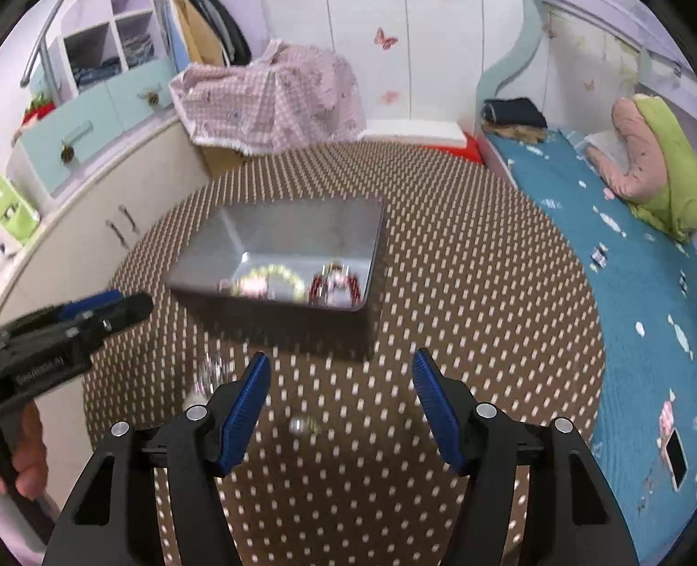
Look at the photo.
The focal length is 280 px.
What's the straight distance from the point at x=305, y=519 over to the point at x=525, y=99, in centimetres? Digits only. 172.2
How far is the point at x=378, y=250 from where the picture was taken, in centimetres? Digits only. 16.4
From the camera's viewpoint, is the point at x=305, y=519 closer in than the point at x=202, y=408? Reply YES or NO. NO
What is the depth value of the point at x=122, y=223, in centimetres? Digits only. 67.4
